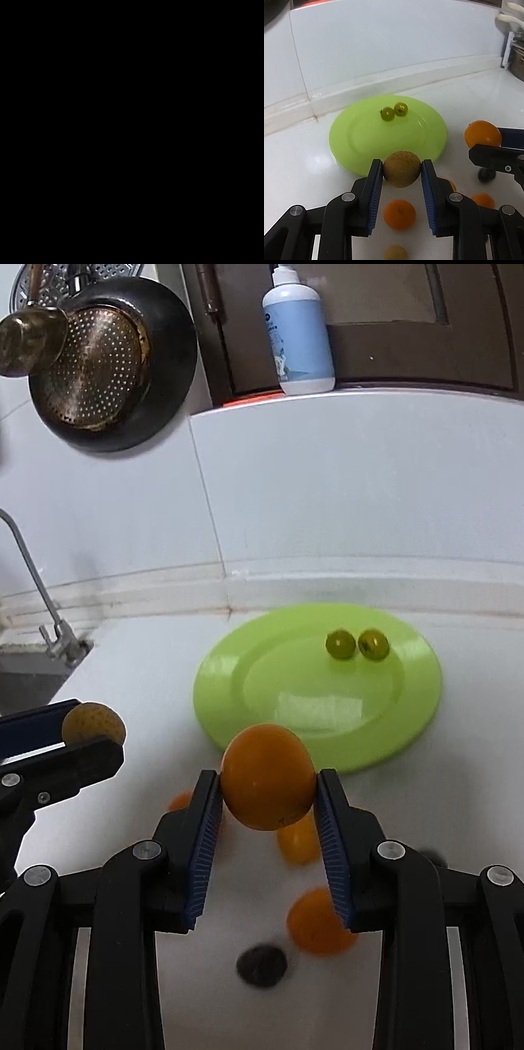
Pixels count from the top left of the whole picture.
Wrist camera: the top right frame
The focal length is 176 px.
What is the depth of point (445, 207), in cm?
7.3
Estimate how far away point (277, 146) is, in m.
0.300
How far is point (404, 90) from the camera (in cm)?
46.1
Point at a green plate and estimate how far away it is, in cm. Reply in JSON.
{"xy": [346, 137], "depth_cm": 31.1}
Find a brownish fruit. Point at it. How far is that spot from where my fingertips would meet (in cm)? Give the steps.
Where the fingertips would meet: at (401, 164), depth ≈ 13.1 cm
Brownish fruit: at (402, 168), depth ≈ 10.4 cm
Ahead = object depth − fingertip depth = 10.4 − 13.1 = -2.7 cm
Right of the fingertips ≈ 0.1 cm
Down from the fingertips ≈ -0.4 cm
Distance = √(ahead² + right² + down²) = √((-2.7)² + 0.1² + (-0.4)²) = 2.7 cm
